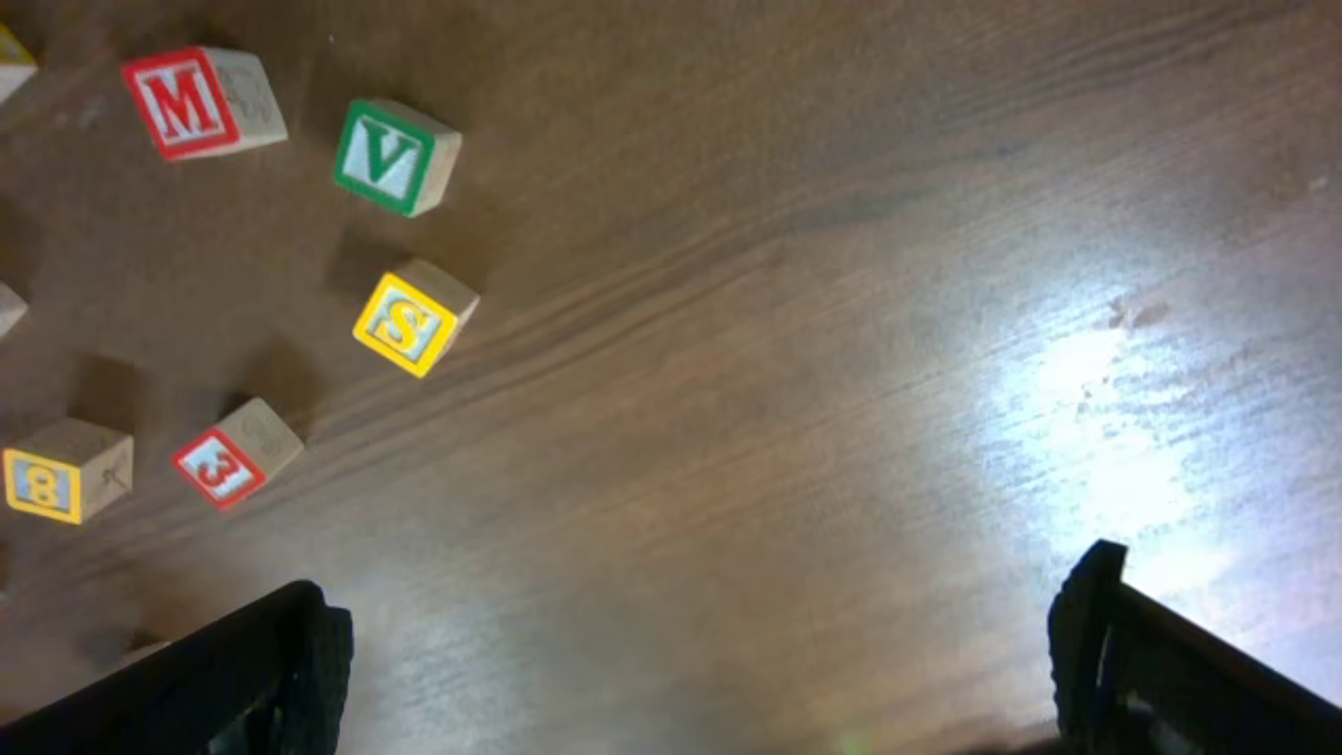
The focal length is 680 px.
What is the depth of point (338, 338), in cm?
28.7
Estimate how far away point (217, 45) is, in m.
0.245
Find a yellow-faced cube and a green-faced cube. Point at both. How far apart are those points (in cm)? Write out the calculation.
Yellow-faced cube: at (422, 305), depth ~ 24.9 cm
Green-faced cube: at (399, 147), depth ~ 22.8 cm
Gap across the image ~ 5.1 cm
Depth gap = 24.9 - 22.8 = 2.1 cm
Straight-line distance = sqrt(gap across the image**2 + depth gap**2) = sqrt(5.1**2 + 2.1**2) = 5.5 cm
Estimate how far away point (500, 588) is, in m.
0.337
